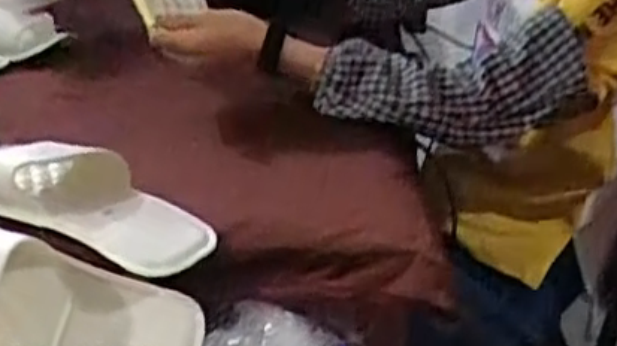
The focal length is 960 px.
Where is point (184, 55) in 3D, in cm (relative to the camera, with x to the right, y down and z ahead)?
(-13.1, -12.4, 100.9)

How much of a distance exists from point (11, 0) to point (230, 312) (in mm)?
659

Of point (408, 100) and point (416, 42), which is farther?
point (416, 42)

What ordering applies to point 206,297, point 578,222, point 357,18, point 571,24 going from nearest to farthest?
point 206,297, point 571,24, point 578,222, point 357,18

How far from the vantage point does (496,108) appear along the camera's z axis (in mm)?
1000

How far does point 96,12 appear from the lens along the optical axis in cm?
126.6

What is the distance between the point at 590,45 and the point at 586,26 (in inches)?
0.80

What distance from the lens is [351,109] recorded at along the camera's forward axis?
1.024m

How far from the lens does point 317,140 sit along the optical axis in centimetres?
106.1

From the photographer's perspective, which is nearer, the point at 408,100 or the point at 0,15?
the point at 408,100

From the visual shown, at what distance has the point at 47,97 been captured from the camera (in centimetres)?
114.2

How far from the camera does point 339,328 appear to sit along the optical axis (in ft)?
2.475

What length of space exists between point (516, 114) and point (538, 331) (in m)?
0.364

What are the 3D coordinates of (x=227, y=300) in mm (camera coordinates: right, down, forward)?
(-64, 102, 761)

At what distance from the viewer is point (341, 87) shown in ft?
3.334

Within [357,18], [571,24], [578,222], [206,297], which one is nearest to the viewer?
[206,297]

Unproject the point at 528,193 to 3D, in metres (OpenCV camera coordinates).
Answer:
(0.259, 0.024, 1.153)

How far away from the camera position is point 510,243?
46.74 inches

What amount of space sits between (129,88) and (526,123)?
44.8cm

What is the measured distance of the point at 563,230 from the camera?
118.3 cm

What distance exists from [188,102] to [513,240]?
43.0 cm

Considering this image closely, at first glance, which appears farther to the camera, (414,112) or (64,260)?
(414,112)

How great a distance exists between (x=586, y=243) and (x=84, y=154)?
666 mm
